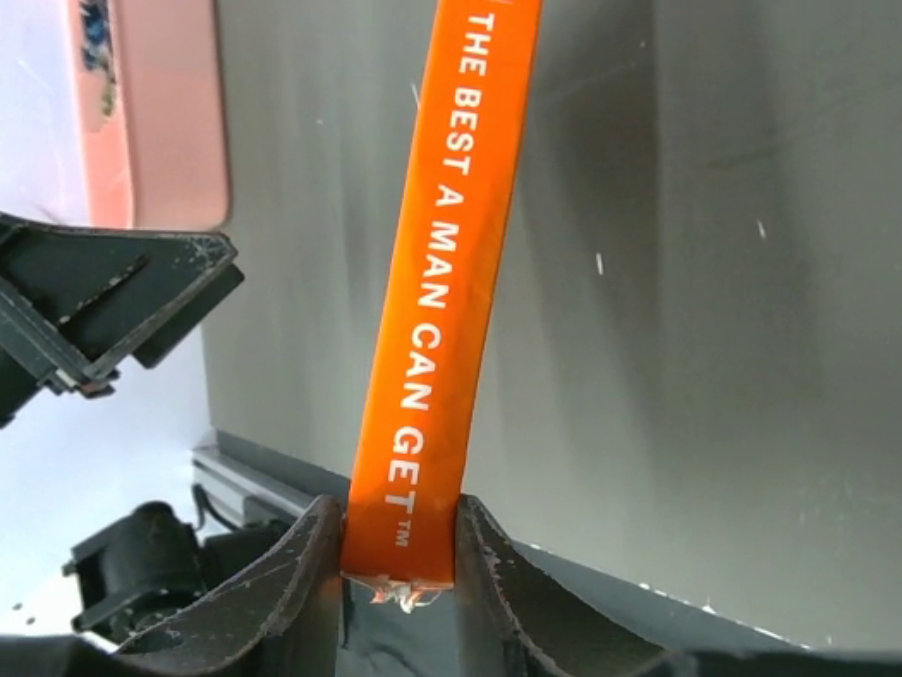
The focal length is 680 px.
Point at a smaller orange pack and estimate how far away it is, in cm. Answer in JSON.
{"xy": [411, 454], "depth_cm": 13.7}
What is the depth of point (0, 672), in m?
0.03
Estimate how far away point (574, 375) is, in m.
0.26
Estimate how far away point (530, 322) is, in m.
0.28
